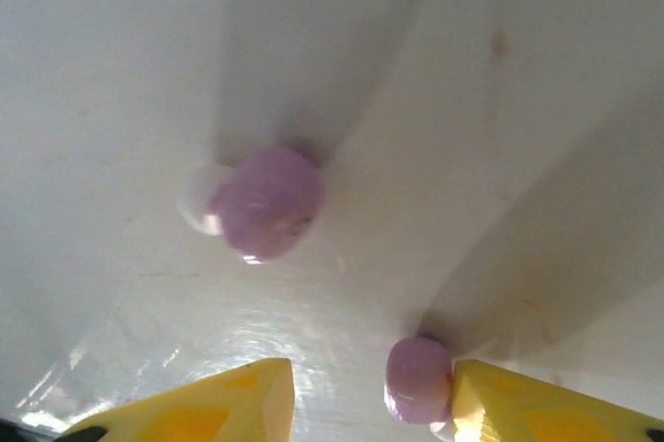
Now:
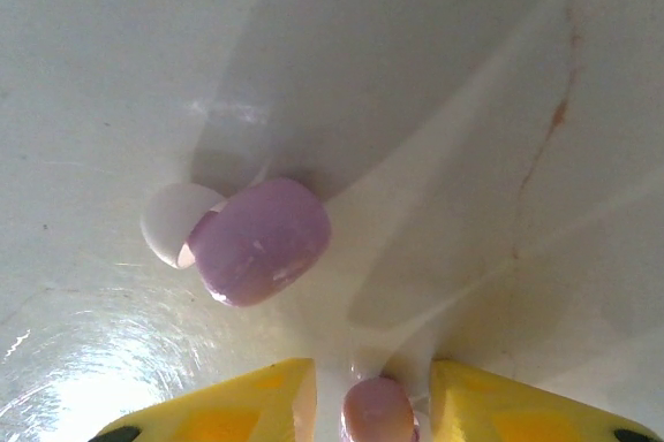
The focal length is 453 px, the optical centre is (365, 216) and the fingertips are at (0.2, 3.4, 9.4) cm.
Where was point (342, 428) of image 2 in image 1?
[386, 388]
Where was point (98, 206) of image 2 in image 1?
[158, 197]
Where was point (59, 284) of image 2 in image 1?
[149, 269]
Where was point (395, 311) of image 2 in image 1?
[415, 265]
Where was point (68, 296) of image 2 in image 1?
[157, 279]
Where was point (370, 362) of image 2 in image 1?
[408, 320]
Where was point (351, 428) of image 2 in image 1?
[393, 389]
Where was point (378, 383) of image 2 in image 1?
[415, 339]
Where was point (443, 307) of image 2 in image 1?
[458, 260]
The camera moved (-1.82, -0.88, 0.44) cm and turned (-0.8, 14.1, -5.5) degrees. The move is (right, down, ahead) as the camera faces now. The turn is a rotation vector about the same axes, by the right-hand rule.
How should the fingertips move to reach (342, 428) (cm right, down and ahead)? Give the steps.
Match in image 1: (386, 388)
Lens distortion: small
Without the rotation = (386, 388) rotated by (0.8, -14.1, 5.5) degrees = (257, 381)
Disparity in x = 257 - 342 = -85 px
Pixels from centre = 257 - 365 = -108 px
Depth = (focal length * move right - pixels from centre * move ahead) / disparity = (453 * (-1.82) - (-108) * 0.44) / (-85) = (-824.46 - (-47.52)) / (-85) = -776.94 / (-85) = 9.1 cm
Right of the camera = (x - centre x) * depth / focal length = (342 - 365) * 9.1 / 453 = -0.5 cm
Down from the camera = (y - centre y) * depth / focal length = (428 - 216) * 9.1 / 453 = 4.3 cm
From the fingertips = (right, down, depth) - fingertips = (-0.5, 4.3, 9.1) - (0.2, 3.4, 9.4) = (-0.7, 0.9, -0.3) cm
Between the fingers? yes
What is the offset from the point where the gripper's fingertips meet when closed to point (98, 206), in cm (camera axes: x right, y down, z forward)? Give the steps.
Match in image 1: (158, 197)
Lens distortion: small
Without the rotation = (158, 197) rotated by (0.8, -14.1, 5.5) degrees = (6, 158)
Disparity in x = 6 - 98 = -92 px
Pixels from centre = 6 - 365 = -359 px
Depth = (focal length * move right - pixels from centre * move ahead) / disparity = (453 * (-1.82) - (-359) * 0.44) / (-92) = (-824.46 - (-157.96)) / (-92) = -666.5 / (-92) = 7.2 cm
Right of the camera = (x - centre x) * depth / focal length = (98 - 365) * 7.2 / 453 = -4.2 cm
Down from the camera = (y - centre y) * depth / focal length = (206 - 216) * 7.2 / 453 = -0.2 cm
From the fingertips = (right, down, depth) - fingertips = (-4.2, -0.2, 7.2) - (0.2, 3.4, 9.4) = (-4.4, -3.6, -2.2) cm
Between the fingers? no
